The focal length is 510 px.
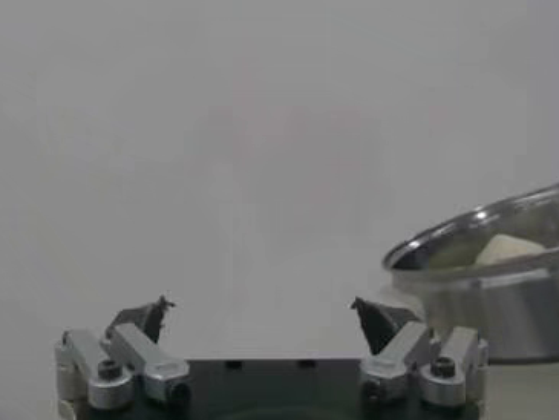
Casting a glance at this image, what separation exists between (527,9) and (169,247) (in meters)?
0.52

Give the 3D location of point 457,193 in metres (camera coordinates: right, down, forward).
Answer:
(0.215, -0.020, 0.636)

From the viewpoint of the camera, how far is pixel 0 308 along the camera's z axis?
59.7 centimetres

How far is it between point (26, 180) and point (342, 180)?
15.23 inches

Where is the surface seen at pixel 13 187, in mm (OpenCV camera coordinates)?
(-327, -27, 590)

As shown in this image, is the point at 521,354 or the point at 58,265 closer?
the point at 521,354

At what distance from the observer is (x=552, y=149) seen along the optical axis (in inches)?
25.21

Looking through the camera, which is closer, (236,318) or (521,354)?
(521,354)

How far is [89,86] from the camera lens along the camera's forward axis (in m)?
0.59

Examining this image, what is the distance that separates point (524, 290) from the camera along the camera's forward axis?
1.101 ft

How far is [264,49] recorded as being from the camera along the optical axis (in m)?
0.60

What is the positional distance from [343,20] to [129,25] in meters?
0.26

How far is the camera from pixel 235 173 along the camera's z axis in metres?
0.61

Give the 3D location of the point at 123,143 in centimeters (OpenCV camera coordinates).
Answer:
(-19.1, -8.1, 59.9)

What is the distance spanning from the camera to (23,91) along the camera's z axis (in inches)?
22.99

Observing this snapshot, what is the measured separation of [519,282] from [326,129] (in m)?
0.33

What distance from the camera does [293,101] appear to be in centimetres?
61.3

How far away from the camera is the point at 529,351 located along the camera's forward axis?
0.34m

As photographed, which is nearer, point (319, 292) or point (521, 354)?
point (521, 354)

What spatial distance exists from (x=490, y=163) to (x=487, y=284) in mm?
329

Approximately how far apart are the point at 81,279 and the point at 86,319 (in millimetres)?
49
